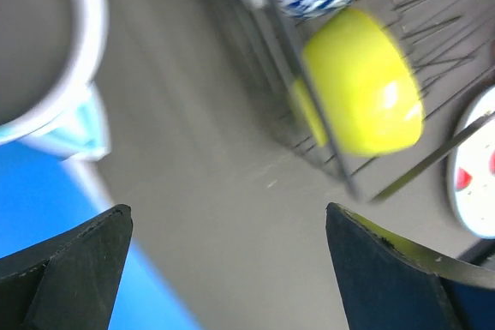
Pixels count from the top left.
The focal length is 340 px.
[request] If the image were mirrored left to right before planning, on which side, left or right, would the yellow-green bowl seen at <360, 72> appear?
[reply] left
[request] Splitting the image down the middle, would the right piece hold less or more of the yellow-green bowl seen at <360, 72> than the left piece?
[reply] more
